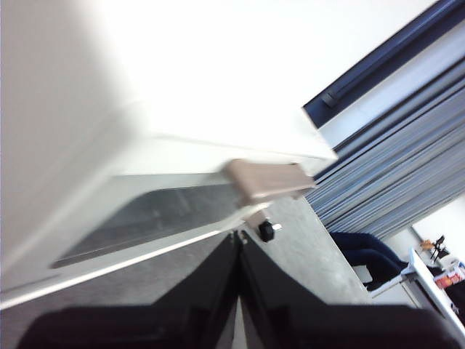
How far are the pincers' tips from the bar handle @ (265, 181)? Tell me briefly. The gap between the jaw tips and the bar handle @ (265, 181) is about 3.8 inches.
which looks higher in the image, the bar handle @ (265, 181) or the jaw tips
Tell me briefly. In the image, the bar handle @ (265, 181) appears higher than the jaw tips.
